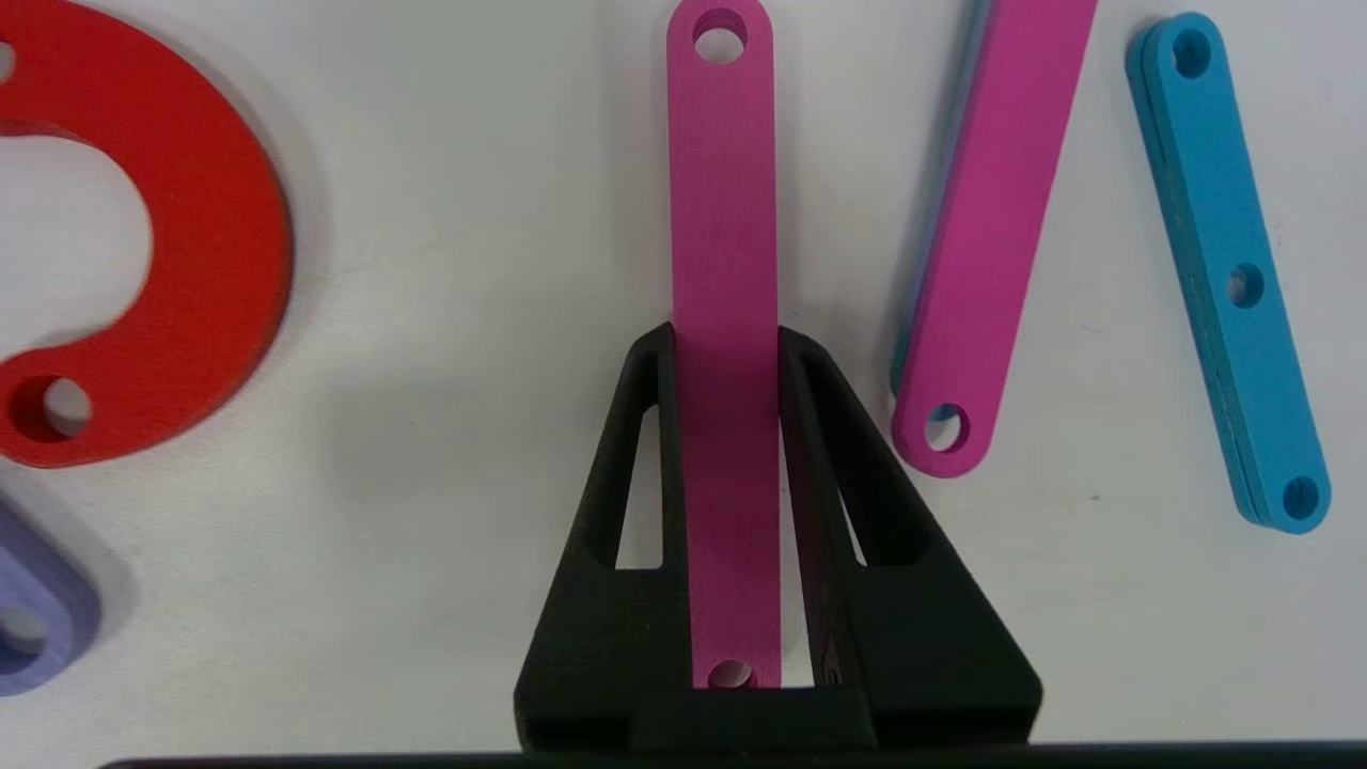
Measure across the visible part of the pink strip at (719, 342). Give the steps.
Physical size ≈ 1.6 cm
Opposite edges: (676, 343), (776, 342)
Size in pixels = √((776 - 676)² + (343 - 342)²) = 100 px
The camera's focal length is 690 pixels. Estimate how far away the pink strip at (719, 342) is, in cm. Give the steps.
Depth = focal length · physical size / size in pixels = 690 · 1.6 / 100 = 11.0 cm
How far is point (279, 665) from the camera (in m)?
0.115
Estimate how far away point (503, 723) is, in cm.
12.3
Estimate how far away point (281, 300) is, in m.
0.109
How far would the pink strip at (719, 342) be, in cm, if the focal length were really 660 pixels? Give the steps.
Depth = focal length · physical size / size in pixels = 660 · 1.6 / 100 = 10.6 cm
